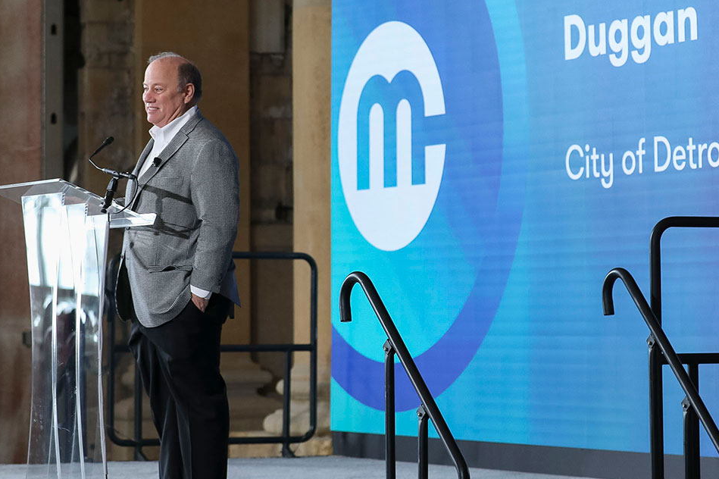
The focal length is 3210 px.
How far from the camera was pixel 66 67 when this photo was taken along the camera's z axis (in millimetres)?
27598

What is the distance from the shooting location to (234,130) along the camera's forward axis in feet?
89.2

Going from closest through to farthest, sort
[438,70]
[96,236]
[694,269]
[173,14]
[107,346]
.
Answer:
[96,236] < [694,269] < [438,70] < [107,346] < [173,14]

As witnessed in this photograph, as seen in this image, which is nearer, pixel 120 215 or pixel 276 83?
pixel 120 215

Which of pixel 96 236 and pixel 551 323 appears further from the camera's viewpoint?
pixel 551 323

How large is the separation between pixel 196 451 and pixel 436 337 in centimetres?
537

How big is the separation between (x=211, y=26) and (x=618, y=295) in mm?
12667

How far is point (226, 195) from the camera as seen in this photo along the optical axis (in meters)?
11.7

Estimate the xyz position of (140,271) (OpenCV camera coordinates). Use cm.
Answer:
(-81, 12, 1185)

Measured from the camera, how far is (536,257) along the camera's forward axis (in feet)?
51.8

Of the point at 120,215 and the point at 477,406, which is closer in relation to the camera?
the point at 120,215

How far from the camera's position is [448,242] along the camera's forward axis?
1692 cm

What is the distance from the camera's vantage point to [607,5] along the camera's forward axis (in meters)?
15.2

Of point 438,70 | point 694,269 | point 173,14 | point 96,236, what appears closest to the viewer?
point 96,236

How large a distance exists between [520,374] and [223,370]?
35.6 feet

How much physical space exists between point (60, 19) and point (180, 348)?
16.2 m

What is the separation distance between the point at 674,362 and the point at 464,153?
6.33 metres

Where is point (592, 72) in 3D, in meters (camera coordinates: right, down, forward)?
(1.11, -0.80, 15.31)

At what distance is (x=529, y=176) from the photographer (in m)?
16.0

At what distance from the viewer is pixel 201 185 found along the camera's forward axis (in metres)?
11.7

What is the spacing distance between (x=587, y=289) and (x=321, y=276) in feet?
19.3

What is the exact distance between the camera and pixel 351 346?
18.5 metres

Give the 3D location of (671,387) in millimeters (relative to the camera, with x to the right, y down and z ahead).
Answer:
(1385, 657, 14259)
